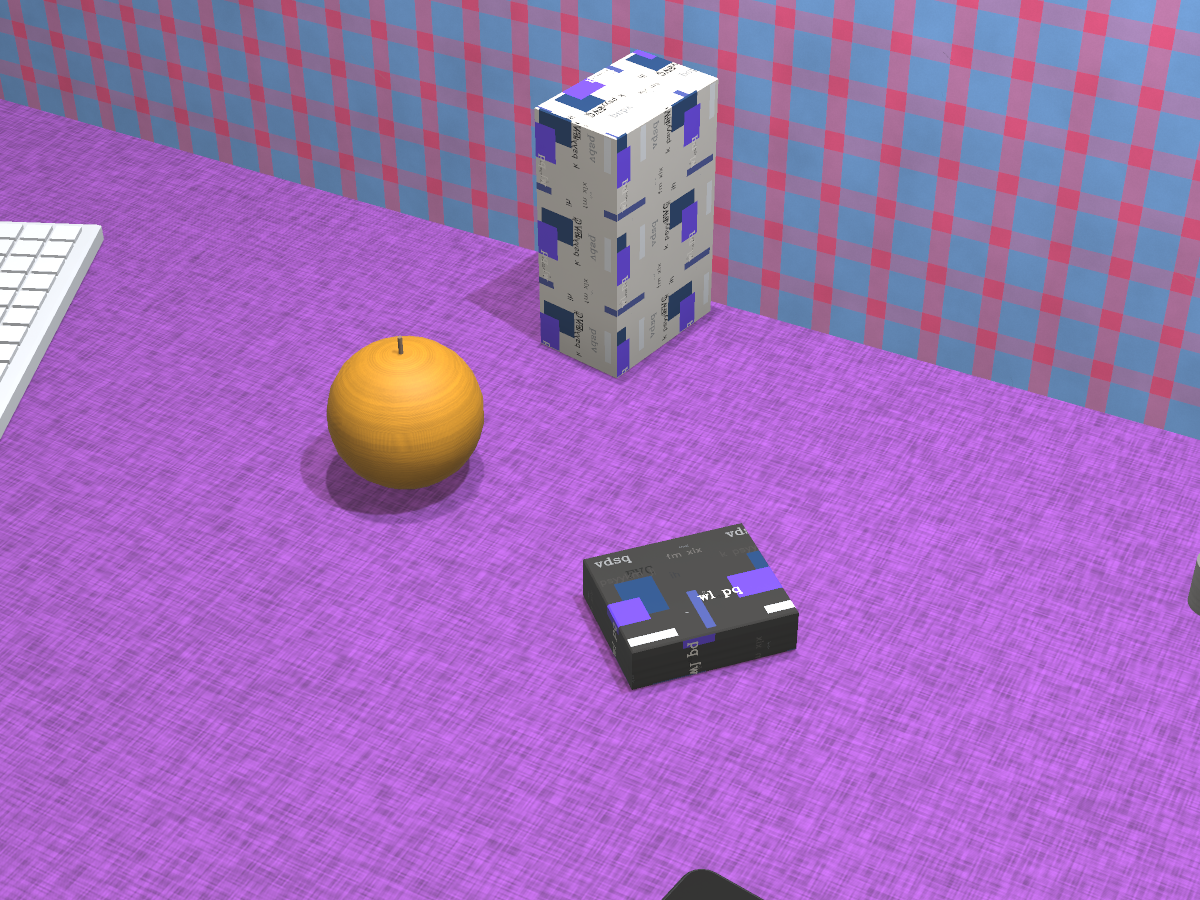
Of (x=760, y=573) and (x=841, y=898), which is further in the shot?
(x=760, y=573)

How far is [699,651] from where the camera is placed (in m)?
0.96

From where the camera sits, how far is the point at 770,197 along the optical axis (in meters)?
1.37

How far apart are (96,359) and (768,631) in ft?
1.51

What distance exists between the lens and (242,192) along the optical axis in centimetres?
133.7

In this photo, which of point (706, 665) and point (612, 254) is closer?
point (706, 665)

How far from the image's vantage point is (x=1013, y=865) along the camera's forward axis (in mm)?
872

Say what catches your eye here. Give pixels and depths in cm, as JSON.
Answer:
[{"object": "box", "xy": [625, 209], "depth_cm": 110.1}]

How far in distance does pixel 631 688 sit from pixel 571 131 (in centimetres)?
31.7

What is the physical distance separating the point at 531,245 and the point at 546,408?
0.39 metres

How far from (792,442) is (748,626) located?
182 millimetres

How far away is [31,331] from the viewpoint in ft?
3.88

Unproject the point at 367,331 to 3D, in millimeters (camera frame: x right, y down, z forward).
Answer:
(-140, -71, 1205)

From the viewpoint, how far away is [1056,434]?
112.0cm

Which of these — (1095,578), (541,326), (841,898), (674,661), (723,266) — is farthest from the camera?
(723,266)

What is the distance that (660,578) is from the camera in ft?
3.23

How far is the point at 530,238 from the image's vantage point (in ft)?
4.92

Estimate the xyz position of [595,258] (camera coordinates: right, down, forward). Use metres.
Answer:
(-0.003, -0.108, 1.125)
